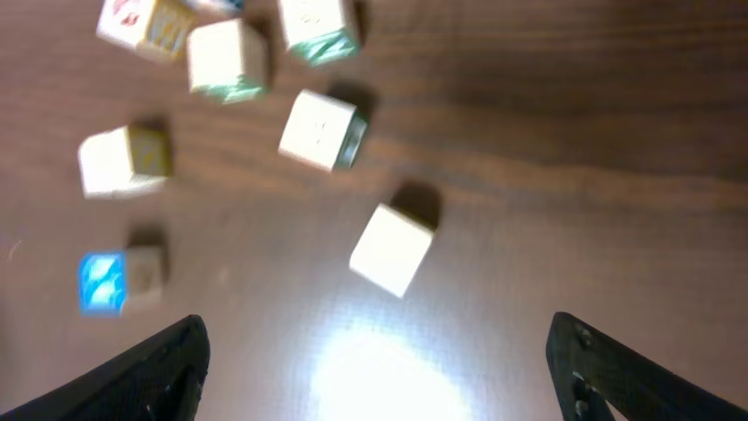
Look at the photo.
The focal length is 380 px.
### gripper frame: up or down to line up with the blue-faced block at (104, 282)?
The gripper should go down.

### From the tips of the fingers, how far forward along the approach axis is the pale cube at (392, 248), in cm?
8.0 cm.

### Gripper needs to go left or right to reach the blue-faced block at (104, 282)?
Looks like left.

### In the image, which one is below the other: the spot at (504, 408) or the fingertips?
The spot at (504, 408) appears below the fingertips in the image.

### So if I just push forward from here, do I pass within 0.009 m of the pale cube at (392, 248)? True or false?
false

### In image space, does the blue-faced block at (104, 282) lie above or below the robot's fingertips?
In the photo, the blue-faced block at (104, 282) is above the robot's fingertips.

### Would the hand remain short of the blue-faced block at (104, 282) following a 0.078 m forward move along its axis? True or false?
true

